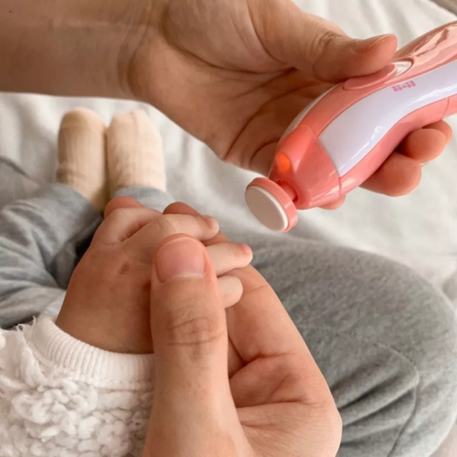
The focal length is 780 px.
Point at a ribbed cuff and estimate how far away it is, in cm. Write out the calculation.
Location: (89, 359)
Opposite edges: (31, 338), (152, 381)
Apparent size = sqrt((152 - 31)**2 + (381 - 338)**2) = 128 px
Real size ~ 4.6 cm
Depth = focal length * real size / apparent size = 780 * 4.6 / 128 = 28.0 cm
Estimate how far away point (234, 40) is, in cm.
38.3
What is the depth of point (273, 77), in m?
0.41
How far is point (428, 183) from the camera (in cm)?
51.7
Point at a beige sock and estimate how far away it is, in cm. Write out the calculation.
Location: (83, 155)
Opposite edges: (76, 110), (98, 210)
Apparent size = sqrt((98 - 76)**2 + (210 - 110)**2) = 102 px
Real size ~ 6.6 cm
Depth = focal length * real size / apparent size = 780 * 6.6 / 102 = 50.5 cm
